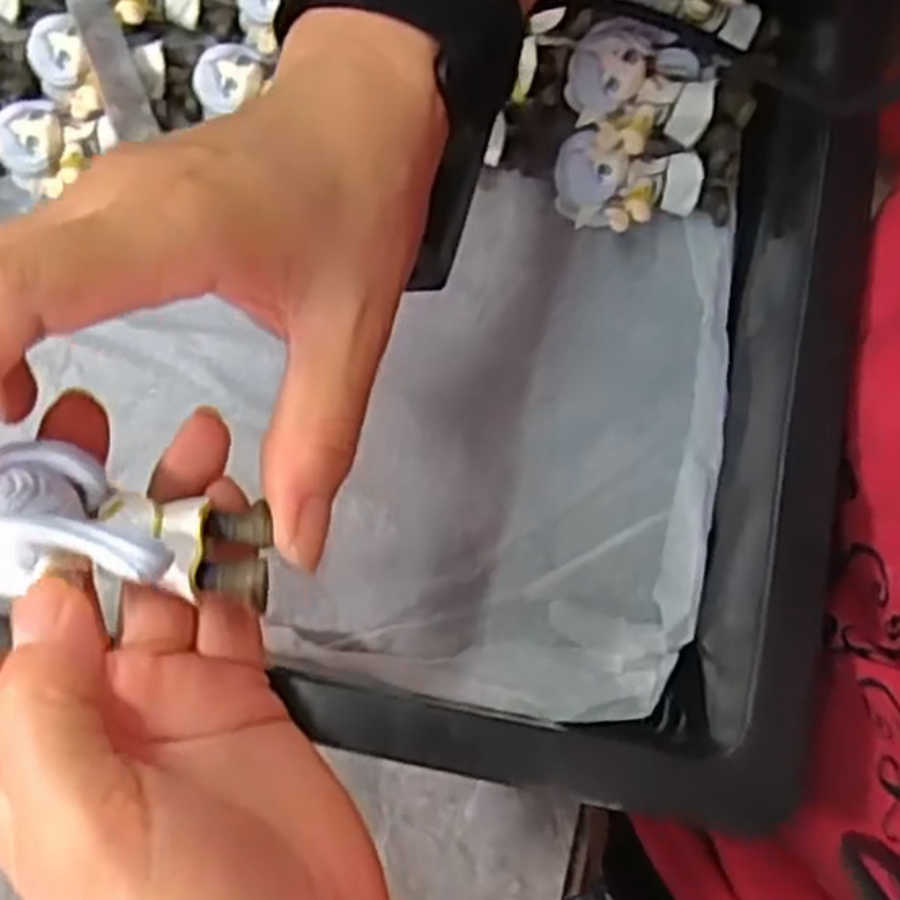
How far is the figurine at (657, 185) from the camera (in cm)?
36.9
